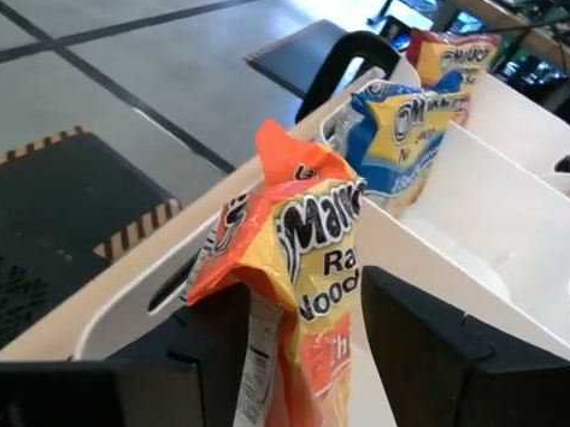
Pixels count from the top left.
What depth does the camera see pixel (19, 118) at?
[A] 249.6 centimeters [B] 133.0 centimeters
B
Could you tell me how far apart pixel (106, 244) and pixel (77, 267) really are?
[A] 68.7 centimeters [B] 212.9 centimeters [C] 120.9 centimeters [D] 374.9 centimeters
A
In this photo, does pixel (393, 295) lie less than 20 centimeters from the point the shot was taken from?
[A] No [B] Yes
B
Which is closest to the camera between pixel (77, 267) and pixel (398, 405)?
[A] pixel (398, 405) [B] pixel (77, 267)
A
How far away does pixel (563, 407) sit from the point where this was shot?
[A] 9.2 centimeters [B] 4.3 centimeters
B
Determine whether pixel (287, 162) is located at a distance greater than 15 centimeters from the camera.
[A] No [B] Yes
A
